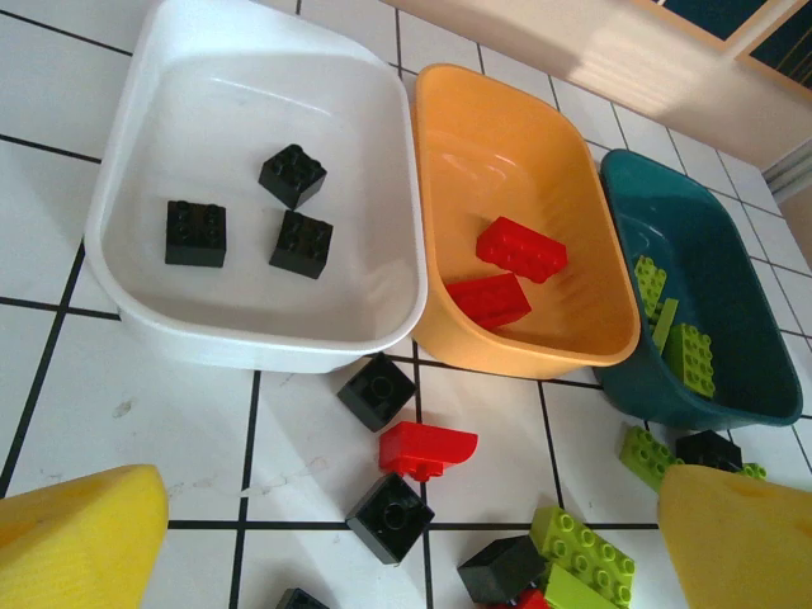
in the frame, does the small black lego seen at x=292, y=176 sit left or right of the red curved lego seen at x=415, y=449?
left

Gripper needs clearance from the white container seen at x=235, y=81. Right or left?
right

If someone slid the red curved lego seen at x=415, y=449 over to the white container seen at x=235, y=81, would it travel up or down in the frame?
up

